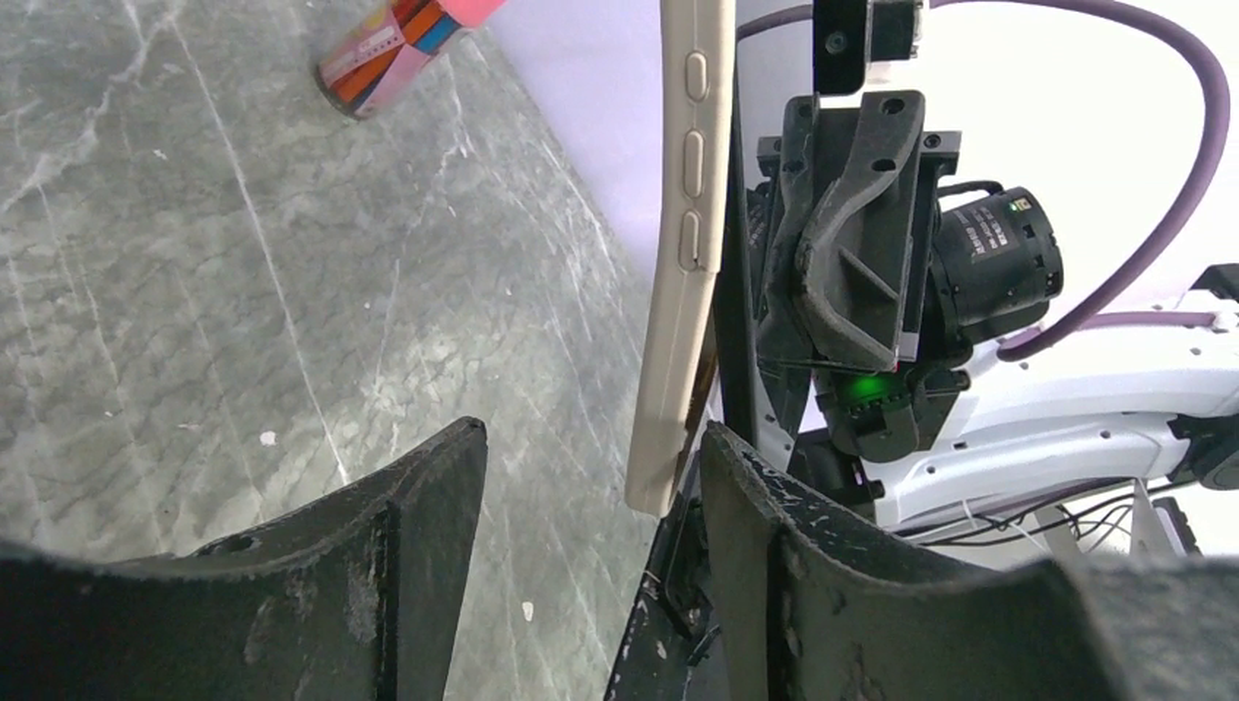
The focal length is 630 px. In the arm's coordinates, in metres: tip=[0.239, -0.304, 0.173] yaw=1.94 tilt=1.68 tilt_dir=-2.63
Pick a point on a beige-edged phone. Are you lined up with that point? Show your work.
Beige-edged phone: at (677, 298)
Going straight down, the gripper lands at: (592, 428)
Error right in the picture ≈ -0.020 m, after correcting for the viewing angle (in raw pixels, the point is right of the landing spot)
Error up in the picture ≈ -0.003 m
Picture right, in the arm's axes = (cos(yaw), sin(yaw)) = (cos(1.94), sin(1.94)) = (-0.361, 0.933)
Picture up, in the arm's axes = (-sin(yaw), cos(yaw)) = (-0.933, -0.361)
Move = error right × picture right + error up × picture up = -0.020 × (-0.361, 0.933) + (-0.003) × (-0.933, -0.361) = (0.010, -0.018) m
New position = tip + move = (0.239, -0.304) + (0.010, -0.018) = (0.249, -0.322) m
Length of the move = √(0.010² + (-0.018)²) = 0.021 m
Lined up (within 0.02 m)? 0.021 ≥ 0.02, so no
